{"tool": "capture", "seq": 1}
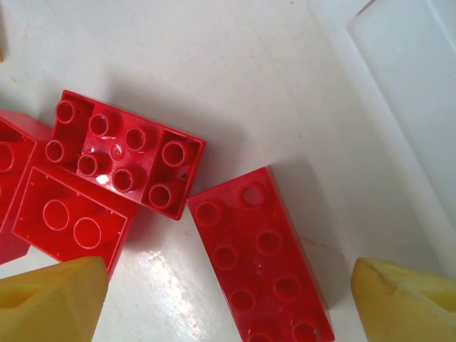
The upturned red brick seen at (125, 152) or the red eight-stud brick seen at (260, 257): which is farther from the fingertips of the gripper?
the upturned red brick
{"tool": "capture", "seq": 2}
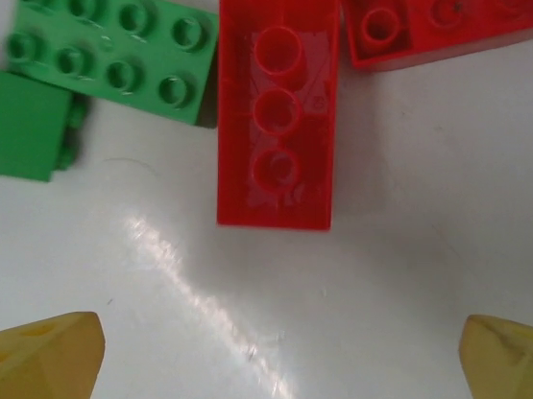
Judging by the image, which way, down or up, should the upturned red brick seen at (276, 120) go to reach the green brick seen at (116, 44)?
up
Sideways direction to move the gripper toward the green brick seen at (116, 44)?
left
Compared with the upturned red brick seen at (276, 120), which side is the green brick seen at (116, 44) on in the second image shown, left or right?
left
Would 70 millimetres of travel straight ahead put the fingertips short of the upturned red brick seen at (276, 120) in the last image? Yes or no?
no
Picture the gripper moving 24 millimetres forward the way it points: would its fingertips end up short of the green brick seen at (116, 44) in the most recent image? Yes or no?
yes
